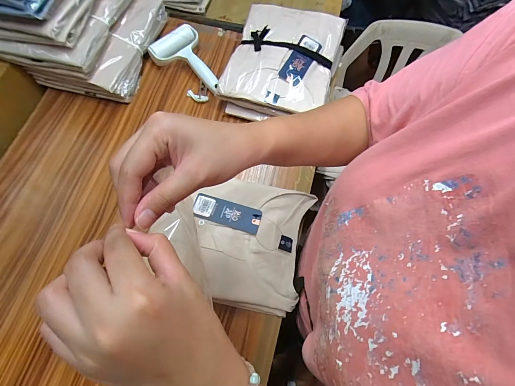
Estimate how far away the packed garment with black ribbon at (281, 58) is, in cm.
58.2
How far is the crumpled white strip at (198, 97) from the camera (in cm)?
61.0
